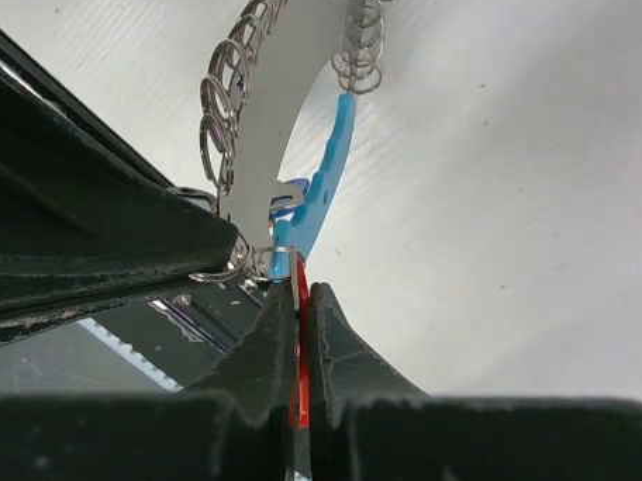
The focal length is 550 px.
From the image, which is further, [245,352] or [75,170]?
[75,170]

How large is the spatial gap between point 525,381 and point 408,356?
83mm

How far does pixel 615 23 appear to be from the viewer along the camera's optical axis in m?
0.266

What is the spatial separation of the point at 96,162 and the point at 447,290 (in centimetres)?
26.2

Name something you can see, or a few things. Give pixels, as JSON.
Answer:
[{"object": "blue tag", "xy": [323, 180]}, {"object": "ring chain", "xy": [240, 76]}, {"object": "red key", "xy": [304, 367]}]

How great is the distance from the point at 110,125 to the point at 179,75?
0.056 m

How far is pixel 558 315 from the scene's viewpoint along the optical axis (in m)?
0.354

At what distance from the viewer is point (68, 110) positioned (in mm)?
320

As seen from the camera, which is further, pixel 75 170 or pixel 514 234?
pixel 514 234

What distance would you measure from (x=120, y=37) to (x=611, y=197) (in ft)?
0.943

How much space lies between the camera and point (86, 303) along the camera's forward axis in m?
0.126

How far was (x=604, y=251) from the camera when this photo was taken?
328 millimetres

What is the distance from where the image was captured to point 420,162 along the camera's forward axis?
0.313 metres

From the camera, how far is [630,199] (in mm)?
310

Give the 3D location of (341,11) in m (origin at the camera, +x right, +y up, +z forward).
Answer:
(0.009, 0.106, 0.253)

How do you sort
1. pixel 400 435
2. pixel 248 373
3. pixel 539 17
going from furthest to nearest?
pixel 539 17 → pixel 248 373 → pixel 400 435

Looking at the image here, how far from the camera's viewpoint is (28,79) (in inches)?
12.29

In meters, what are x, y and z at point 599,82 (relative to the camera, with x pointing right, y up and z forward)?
(0.142, 0.081, 0.281)
